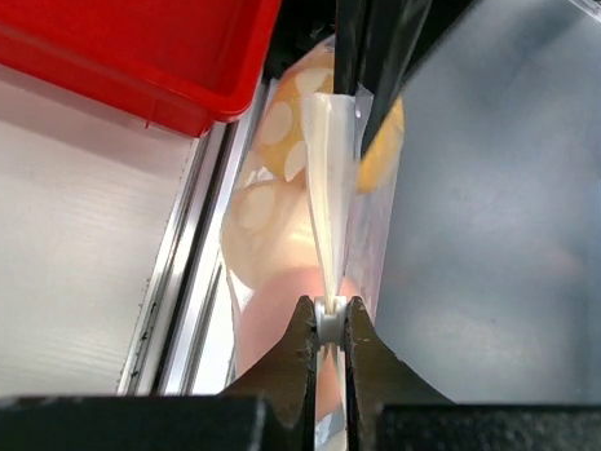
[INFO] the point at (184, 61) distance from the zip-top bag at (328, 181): 33.4 centimeters.
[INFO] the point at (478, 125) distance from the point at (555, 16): 28.0 centimeters.
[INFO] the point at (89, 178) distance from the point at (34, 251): 6.4 centimeters.
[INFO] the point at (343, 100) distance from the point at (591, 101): 67.5 centimeters.
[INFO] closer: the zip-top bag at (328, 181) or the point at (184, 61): The zip-top bag at (328, 181).
